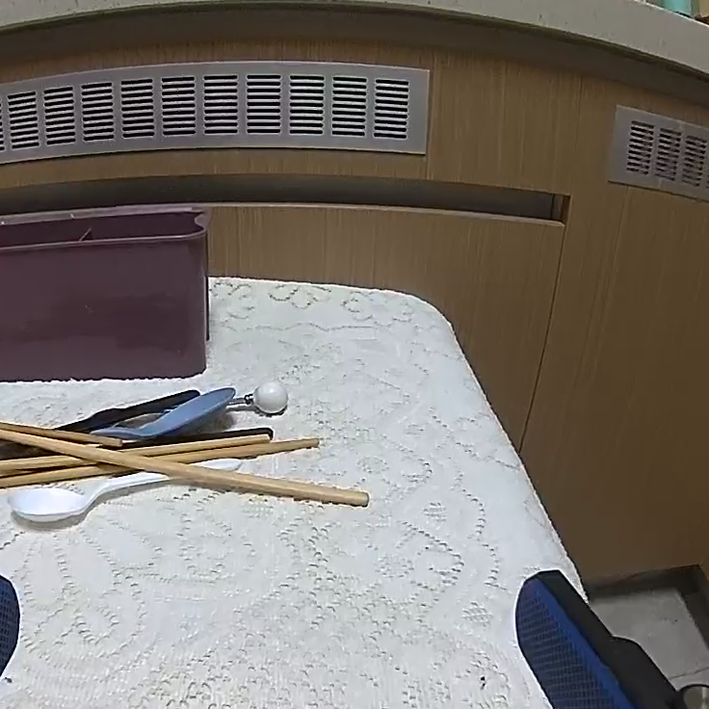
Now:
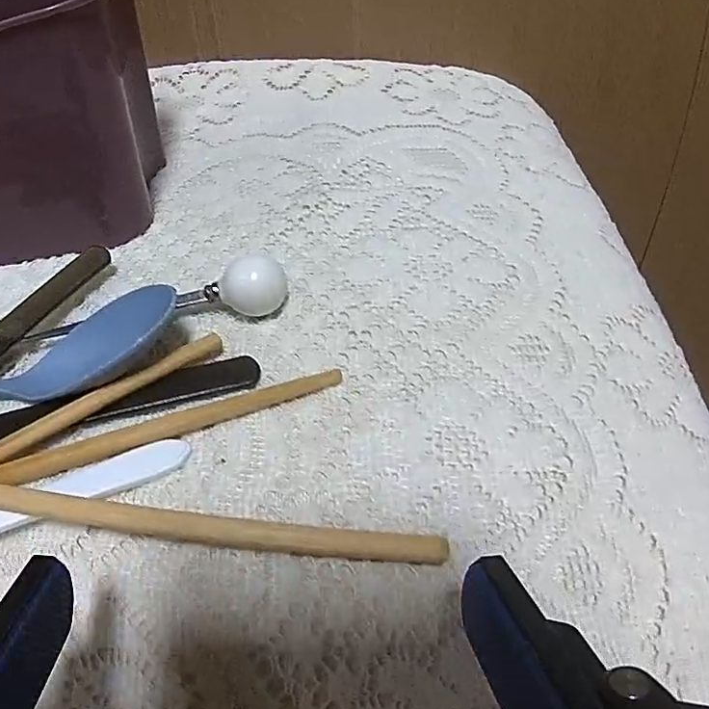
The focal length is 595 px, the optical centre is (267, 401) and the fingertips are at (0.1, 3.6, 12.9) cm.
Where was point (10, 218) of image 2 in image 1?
[125, 351]
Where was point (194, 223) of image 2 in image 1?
[231, 371]
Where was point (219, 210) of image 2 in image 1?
[245, 365]
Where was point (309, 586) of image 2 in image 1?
[303, 517]
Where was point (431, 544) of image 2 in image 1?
[360, 497]
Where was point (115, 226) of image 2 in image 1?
[187, 367]
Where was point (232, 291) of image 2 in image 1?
[259, 398]
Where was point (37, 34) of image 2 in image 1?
[163, 249]
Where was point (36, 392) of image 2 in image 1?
[144, 433]
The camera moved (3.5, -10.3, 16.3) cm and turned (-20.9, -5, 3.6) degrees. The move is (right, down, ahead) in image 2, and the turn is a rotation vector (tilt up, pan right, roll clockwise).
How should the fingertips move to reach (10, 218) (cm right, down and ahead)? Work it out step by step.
Same point in image 1: (125, 351)
Lens distortion: too large to triangulate
Depth ≈ 22.1 cm
Right of the camera ≈ -10.6 cm
Down from the camera ≈ -7.6 cm
Offset = (right, down, depth) - fingertips = (-10.6, -7.6, 22.1) - (0.1, 3.6, 12.9) = (-10.7, -11.2, 9.2) cm
Between the fingers? no
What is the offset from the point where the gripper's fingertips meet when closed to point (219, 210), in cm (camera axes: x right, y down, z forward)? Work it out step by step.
Same point in image 1: (245, 365)
Lens distortion: too large to triangulate
Depth ≈ 24.3 cm
Right of the camera ≈ -2.1 cm
Down from the camera ≈ -8.1 cm
Offset = (right, down, depth) - fingertips = (-2.1, -8.1, 24.3) - (0.1, 3.6, 12.9) = (-2.2, -11.7, 11.4) cm
Between the fingers? no
